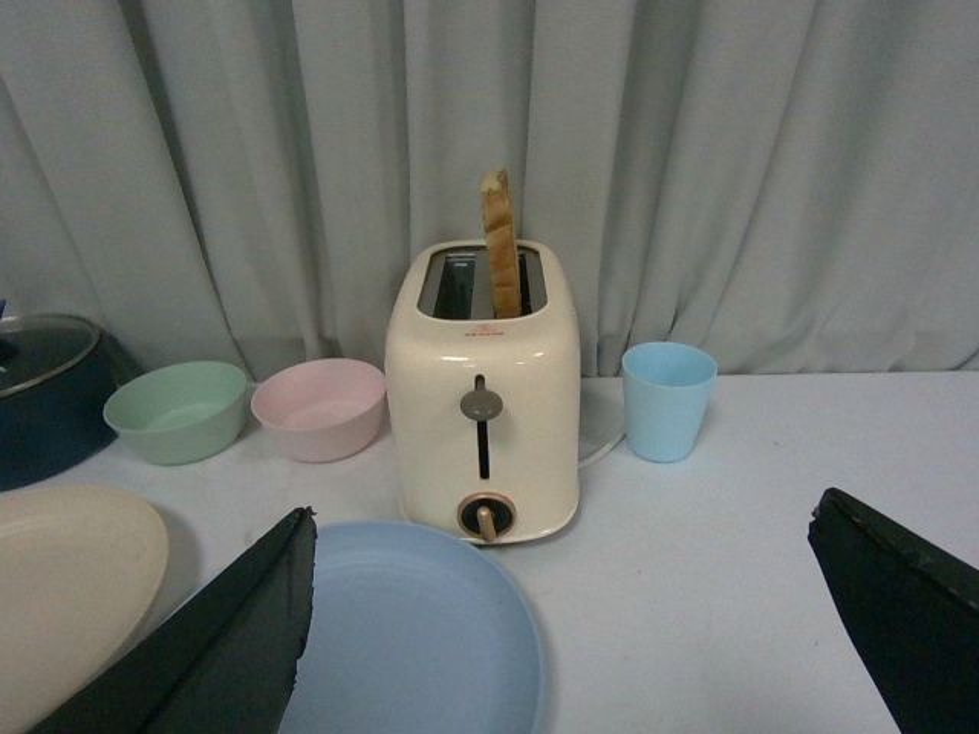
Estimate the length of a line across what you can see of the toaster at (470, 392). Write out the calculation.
True span ≈ 12.1 cm
Edges: (389, 392), (578, 392)
Span in pixels = 578 − 389 = 189 px
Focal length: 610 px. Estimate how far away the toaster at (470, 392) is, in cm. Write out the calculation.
Distance = focal length × true span ÷ span in pixels = 610 × 12.1 ÷ 189 = 39.1 cm
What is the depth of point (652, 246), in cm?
54.4
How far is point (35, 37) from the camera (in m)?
0.442
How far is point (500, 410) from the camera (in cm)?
37.2
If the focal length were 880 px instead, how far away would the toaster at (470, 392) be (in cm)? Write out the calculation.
Distance = focal length × true span ÷ span in pixels = 880 × 12.1 ÷ 189 = 56.3 cm
